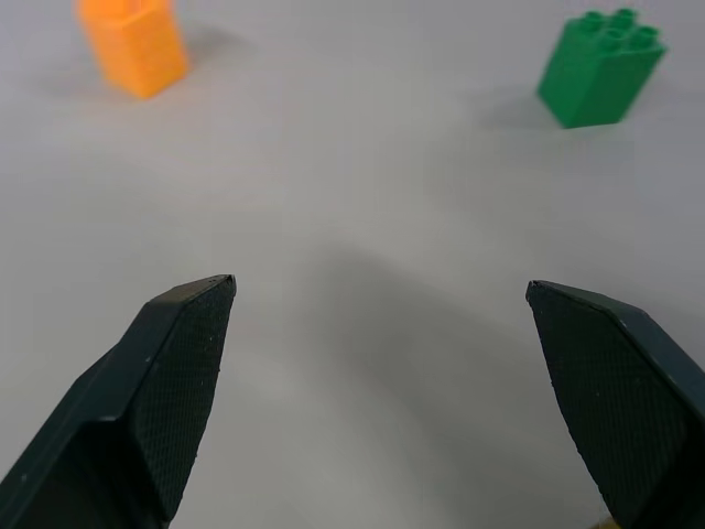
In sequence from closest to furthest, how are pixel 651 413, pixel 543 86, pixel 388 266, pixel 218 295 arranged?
pixel 651 413
pixel 218 295
pixel 388 266
pixel 543 86

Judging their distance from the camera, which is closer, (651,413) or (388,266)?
(651,413)

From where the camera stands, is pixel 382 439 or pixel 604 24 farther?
pixel 604 24

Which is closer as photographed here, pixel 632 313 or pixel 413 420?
pixel 632 313

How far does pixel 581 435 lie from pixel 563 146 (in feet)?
0.48

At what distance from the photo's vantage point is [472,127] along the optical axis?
0.20 m

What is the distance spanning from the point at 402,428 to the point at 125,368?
0.08 metres

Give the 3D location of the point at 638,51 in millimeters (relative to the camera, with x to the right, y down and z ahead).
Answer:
(118, -89, 177)

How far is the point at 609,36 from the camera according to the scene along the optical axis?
0.18 m

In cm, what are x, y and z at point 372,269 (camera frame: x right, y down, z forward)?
(0.7, 0.1, 15.2)

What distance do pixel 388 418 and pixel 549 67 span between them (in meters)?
0.19

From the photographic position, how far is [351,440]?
114 mm

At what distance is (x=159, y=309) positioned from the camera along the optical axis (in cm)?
7.3

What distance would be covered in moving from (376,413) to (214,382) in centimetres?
5.0

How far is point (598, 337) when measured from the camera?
7.4 cm

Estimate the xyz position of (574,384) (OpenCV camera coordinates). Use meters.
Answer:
(0.042, 0.022, 0.081)

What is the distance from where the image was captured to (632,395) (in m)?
0.07

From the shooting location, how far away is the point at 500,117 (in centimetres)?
20.1

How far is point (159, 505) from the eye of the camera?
0.06m

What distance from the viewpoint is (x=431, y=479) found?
104 mm

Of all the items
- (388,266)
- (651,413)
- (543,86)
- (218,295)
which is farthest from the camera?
(543,86)

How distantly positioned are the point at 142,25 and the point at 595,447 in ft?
0.76
